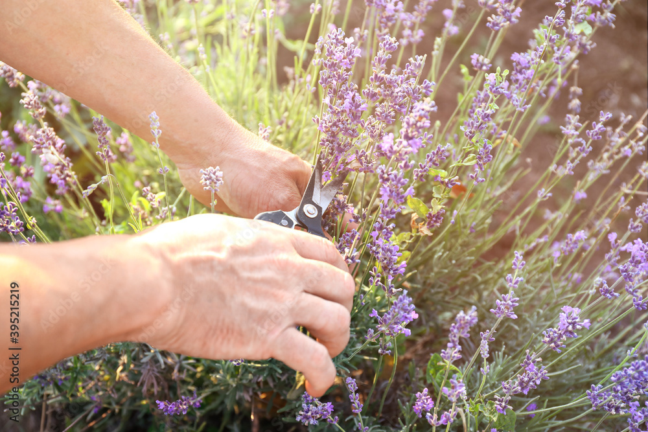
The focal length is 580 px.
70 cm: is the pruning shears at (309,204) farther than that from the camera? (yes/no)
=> No.
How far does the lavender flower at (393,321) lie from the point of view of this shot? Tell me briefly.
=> That's 35.1 cm.
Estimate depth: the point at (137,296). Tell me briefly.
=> I'd say 31.0 cm.
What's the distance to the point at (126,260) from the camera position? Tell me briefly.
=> Looks like 31.4 cm.
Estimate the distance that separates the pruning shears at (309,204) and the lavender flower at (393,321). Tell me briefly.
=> About 9.8 cm, straight-line.
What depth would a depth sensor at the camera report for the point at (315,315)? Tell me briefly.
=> I'd say 33.8 cm.
